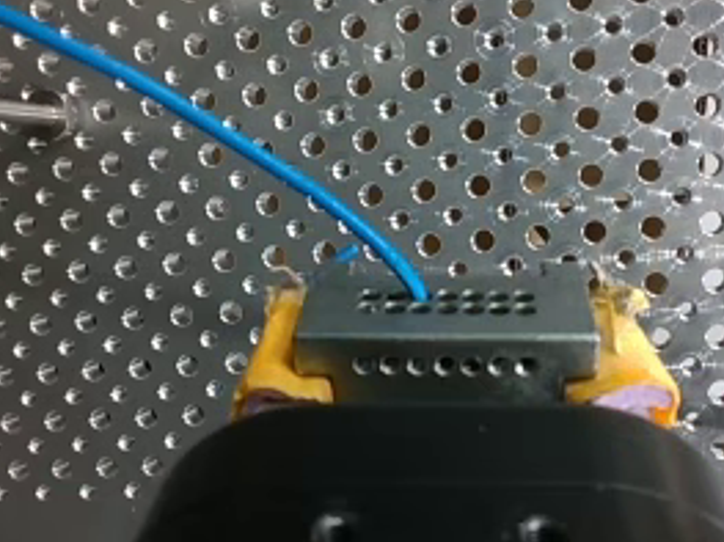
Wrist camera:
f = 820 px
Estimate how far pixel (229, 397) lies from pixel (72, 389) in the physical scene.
6.7 centimetres
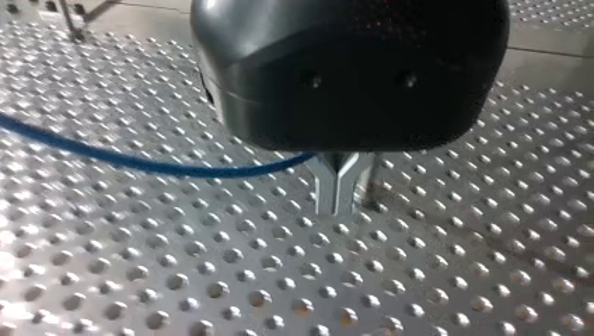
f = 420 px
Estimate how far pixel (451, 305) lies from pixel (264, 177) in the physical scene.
12.4 centimetres
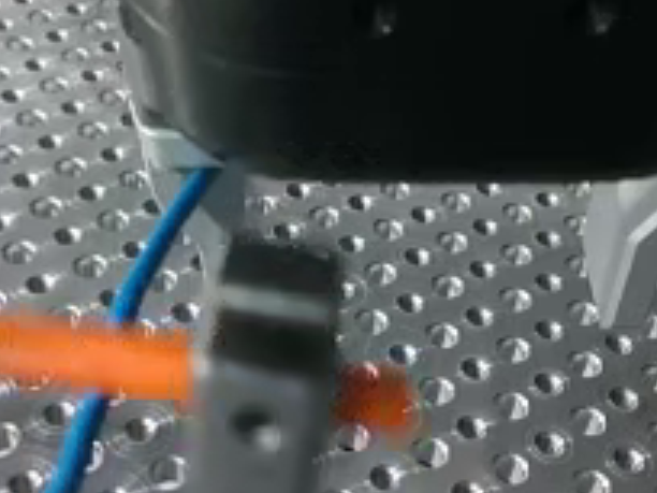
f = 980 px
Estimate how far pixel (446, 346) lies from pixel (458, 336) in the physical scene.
0.5 centimetres
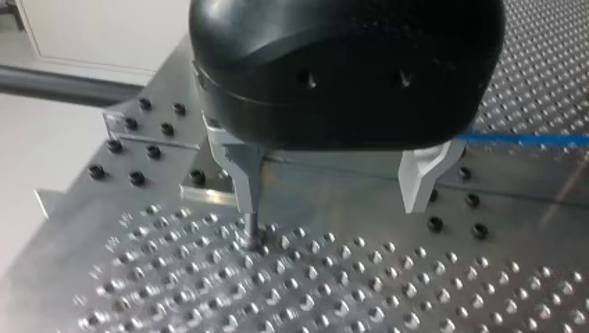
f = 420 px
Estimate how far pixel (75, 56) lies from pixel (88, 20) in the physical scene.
18.9 centimetres
